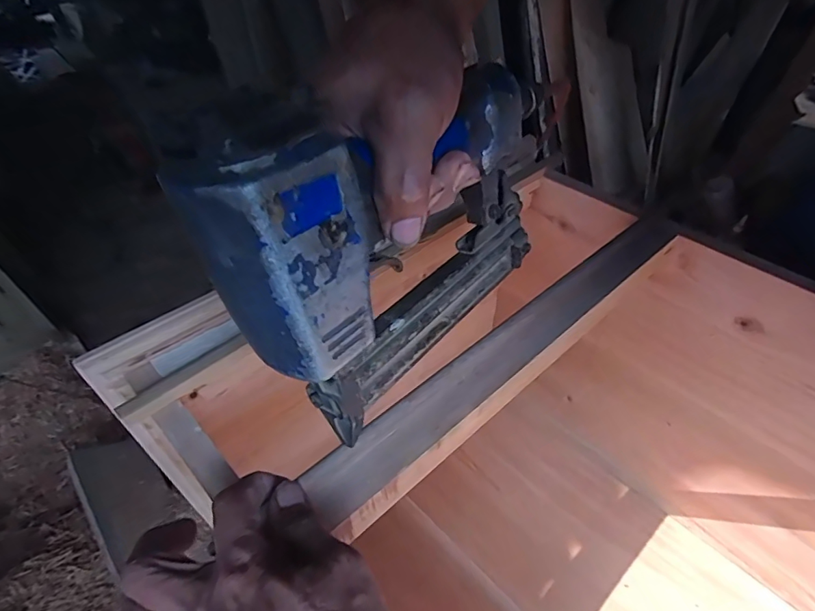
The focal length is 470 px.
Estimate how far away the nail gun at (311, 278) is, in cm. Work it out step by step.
Opposite edges: (502, 65), (349, 445)
Actual size: about 21.4 cm
Size in the image = sqrt((502 - 349)^2 + (445 - 65)^2) = 410 px
Distance from the camera = focal length * actual size / size in the image = 470 * 21.4 / 410 = 24.5 cm
